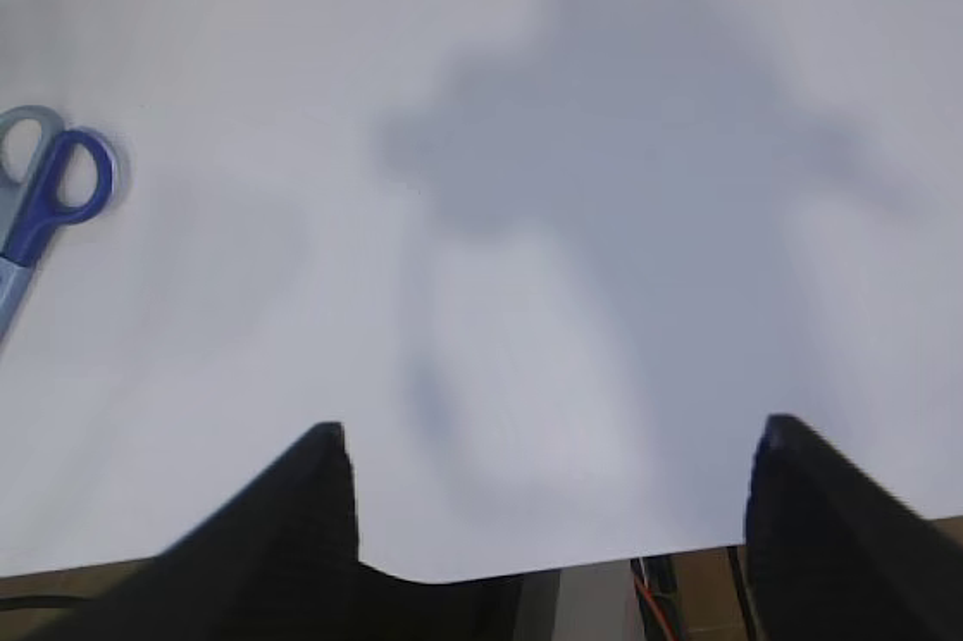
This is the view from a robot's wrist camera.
Q: How much approach distance remains between the fingertips and the scissors, in inches? Return JSON.
A: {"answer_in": 7.8}
Q: Can you see if the scissors is left of the fingertips? Return JSON.
A: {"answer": true}
